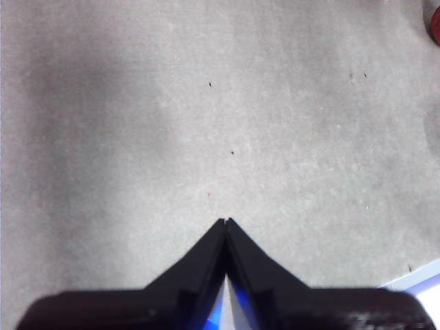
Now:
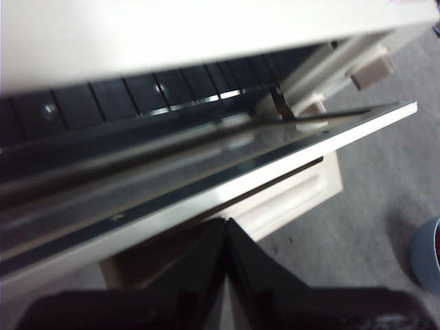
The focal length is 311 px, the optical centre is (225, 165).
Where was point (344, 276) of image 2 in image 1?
[394, 118]
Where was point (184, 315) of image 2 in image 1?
on the gripper
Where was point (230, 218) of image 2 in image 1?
on the gripper
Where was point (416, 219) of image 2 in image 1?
out of view
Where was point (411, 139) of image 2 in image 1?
out of view
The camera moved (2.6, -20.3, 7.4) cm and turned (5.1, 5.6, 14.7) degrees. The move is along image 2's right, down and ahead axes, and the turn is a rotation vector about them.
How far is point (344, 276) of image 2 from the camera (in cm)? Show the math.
In image 1: (394, 118)
Lens distortion: small
Without the rotation = (394, 118) rotated by (-5.1, -5.6, -14.7) degrees = (342, 112)
Shift in y = 112 - 276 = -164 px
Pixels from centre = 112 - 165 = -53 px
Depth = (focal length * move down - pixels from centre * move ahead) / shift = (311 * (-20.3) - (-53) * 7.4) / (-164) = (-6313.3 - (-392.2)) / (-164) = -5921.1 / (-164) = 36.1 cm
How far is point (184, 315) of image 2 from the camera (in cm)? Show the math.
In image 1: it moves with the camera, so can't triangulate
Depth: about 6.2 cm
